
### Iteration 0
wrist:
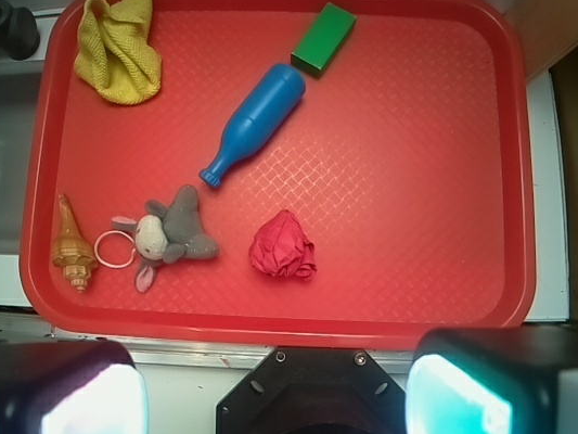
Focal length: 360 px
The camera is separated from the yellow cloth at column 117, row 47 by 11.1 in.
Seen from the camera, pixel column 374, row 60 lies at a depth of 12.4 in.

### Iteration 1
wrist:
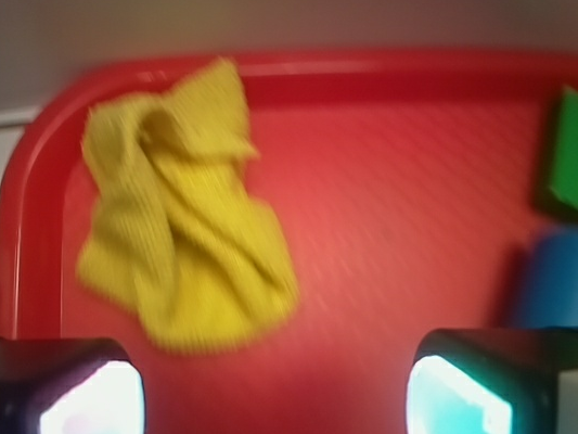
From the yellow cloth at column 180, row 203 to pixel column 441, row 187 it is 4.3 in.
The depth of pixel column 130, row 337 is 4.8 in.
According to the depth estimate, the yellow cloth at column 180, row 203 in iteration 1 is 4.2 in from the camera.
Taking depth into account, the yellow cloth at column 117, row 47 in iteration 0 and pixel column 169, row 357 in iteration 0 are 10.1 in apart.
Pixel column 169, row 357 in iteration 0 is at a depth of 10.9 in.
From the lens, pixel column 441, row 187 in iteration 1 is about 6.1 in away.
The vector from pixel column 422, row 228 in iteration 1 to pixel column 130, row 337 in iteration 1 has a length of 4.7 in.
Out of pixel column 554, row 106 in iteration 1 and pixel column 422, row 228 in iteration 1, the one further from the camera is pixel column 554, row 106 in iteration 1.
